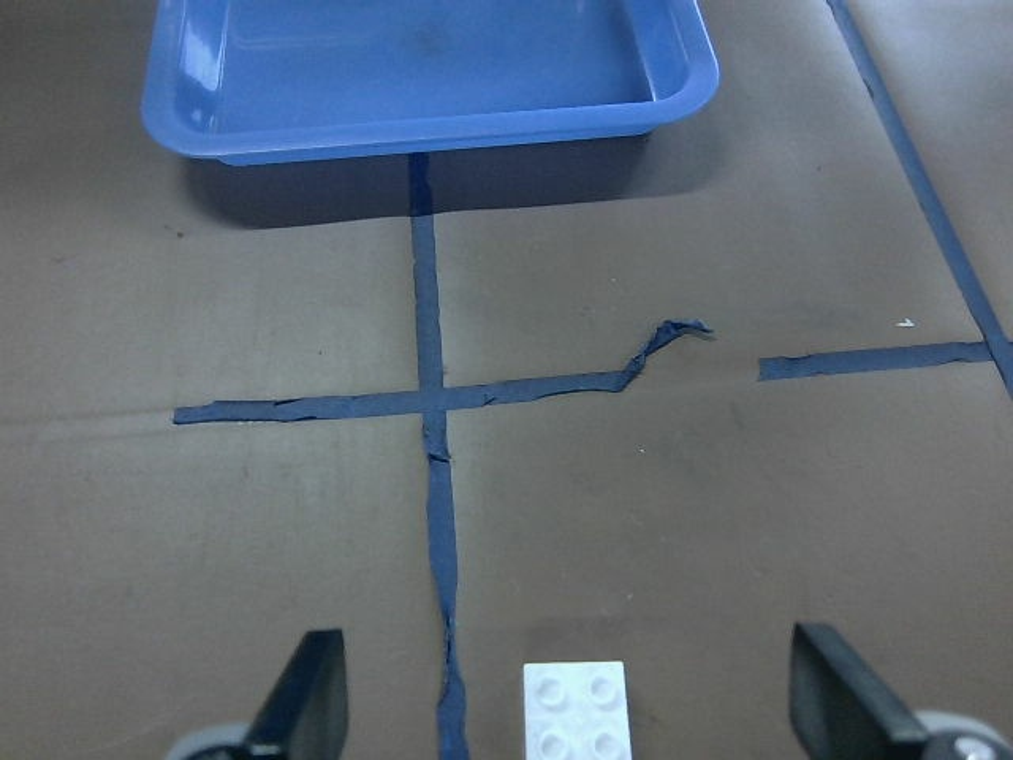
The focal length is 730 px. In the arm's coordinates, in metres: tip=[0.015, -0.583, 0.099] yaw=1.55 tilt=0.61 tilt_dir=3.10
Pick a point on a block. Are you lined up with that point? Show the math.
Block: at (578, 718)
Where the gripper would land, going straight down: (549, 690)
Offset right in the image ≈ 0.009 m
Offset up in the image ≈ -0.008 m
Image right, in the arm's axes = (cos(yaw), sin(yaw)) = (cos(1.55), sin(1.55)) = (0.021, 1.000)
Image up, in the arm's axes = (-sin(yaw), cos(yaw)) = (-1.000, 0.021)
Move = offset right × image right + offset up × image up = 0.009 × (0.021, 1.000) + (-0.008) × (-1.000, 0.021) = (0.008, 0.009) m
Target = tip + move = (0.015, -0.583) + (0.008, 0.009) = (0.023, -0.574) m
Length of the move = √(0.008² + 0.009²) = 0.012 m
Lined up (within 0.02 m)? 0.012 < 0.02, so yes
